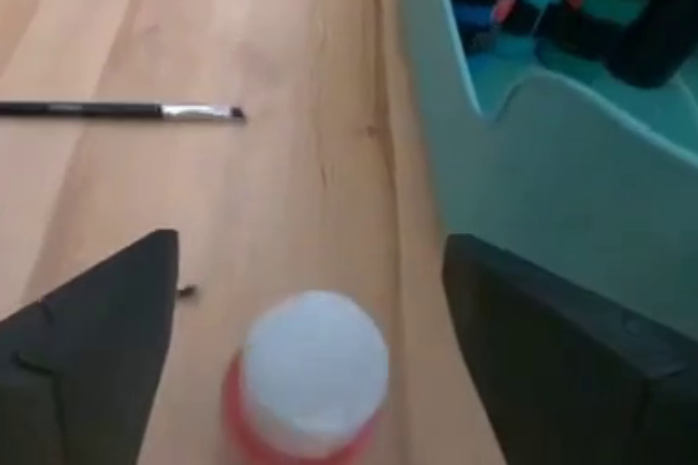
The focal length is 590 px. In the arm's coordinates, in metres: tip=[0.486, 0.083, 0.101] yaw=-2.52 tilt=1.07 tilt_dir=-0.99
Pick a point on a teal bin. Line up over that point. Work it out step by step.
Teal bin: at (636, 179)
Spot straight below the gripper: (274, 428)
Gap right in the picture: about 0.071 m
Gap up in the picture: about 0.023 m
Picture right, in the arm's axes = (cos(yaw), sin(yaw)) = (cos(-2.52), sin(-2.52)) = (-0.813, -0.582)
Picture up, in the arm's axes = (-sin(yaw), cos(yaw)) = (0.582, -0.813)
Move = gap right * picture right + gap up * picture up = 0.071 * (-0.813, -0.582) + 0.023 * (0.582, -0.813) = (-0.044, -0.060) m
Target = tip + move = (0.486, 0.083) + (-0.044, -0.060) = (0.442, 0.023) m
Length of the move = sqrt((-0.044)^2 + (-0.060)^2) = 0.074 m
Lined up already (within 0.02 m)? 0.074 >= 0.02, so no
